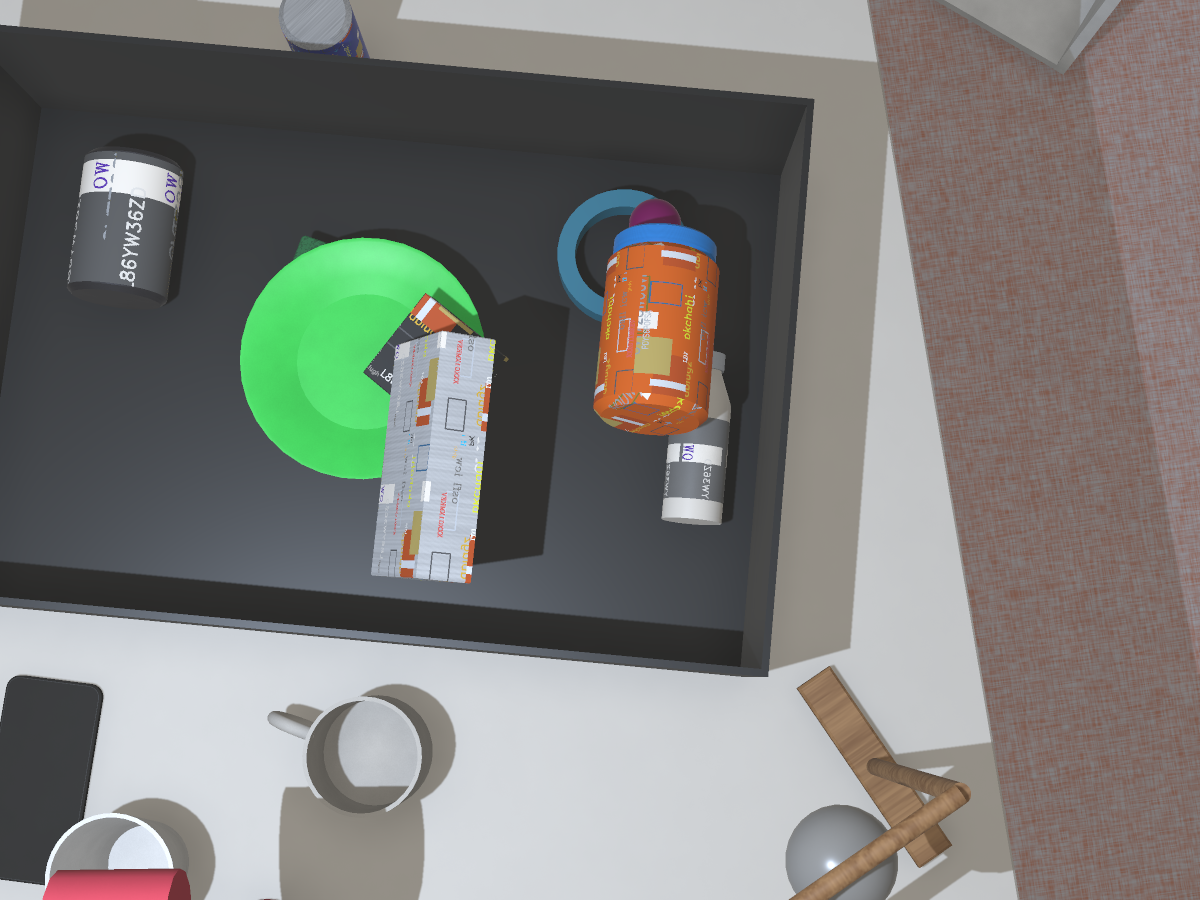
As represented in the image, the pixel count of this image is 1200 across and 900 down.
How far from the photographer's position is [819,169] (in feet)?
4.429

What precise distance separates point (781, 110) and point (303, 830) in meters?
0.638

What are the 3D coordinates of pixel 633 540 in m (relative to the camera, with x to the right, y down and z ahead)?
(0.026, 0.070, 1.308)

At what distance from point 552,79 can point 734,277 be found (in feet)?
0.786

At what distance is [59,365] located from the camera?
1.325 m

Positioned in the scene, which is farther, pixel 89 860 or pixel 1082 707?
pixel 1082 707

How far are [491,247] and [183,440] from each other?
283 millimetres

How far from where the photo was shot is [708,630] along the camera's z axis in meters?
1.299

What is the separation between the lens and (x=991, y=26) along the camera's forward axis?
7.017 ft

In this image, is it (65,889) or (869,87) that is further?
(869,87)

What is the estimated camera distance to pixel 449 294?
1284 millimetres

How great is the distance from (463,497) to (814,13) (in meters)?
0.516

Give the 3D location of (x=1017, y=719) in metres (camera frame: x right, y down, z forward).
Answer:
(0.501, 0.323, 2.039)

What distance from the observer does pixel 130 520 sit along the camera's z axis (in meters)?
1.309

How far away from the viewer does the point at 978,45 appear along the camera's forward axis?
84.65 inches

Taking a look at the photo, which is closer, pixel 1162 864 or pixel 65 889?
pixel 65 889

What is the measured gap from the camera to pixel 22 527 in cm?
130.8

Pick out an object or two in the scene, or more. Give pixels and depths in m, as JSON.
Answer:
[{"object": "box", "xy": [433, 458], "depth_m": 1.136}, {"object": "phone", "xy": [43, 768], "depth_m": 1.279}]
